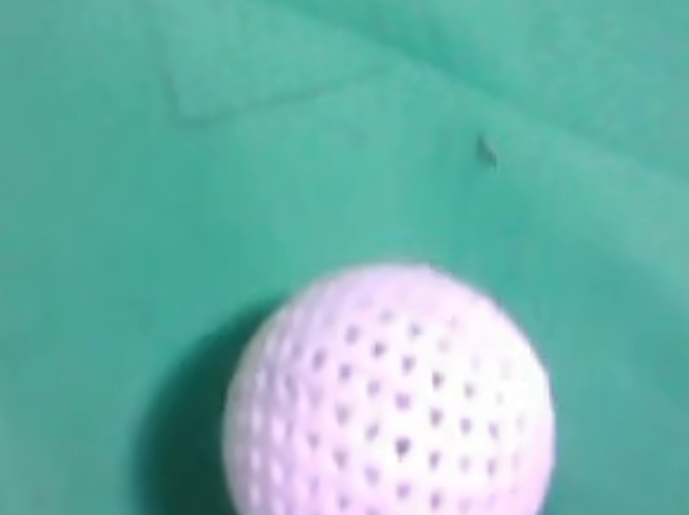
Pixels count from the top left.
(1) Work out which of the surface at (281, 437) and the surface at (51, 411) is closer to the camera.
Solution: The surface at (281, 437), I think.
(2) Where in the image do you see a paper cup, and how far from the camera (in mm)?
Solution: I don't see a paper cup.
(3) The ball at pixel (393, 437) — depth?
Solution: Estimated at 138mm.
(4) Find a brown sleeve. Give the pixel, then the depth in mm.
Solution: I don't see the brown sleeve anywhere in the frame.
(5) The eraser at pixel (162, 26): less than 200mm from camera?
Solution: I don't see any eraser in this image.
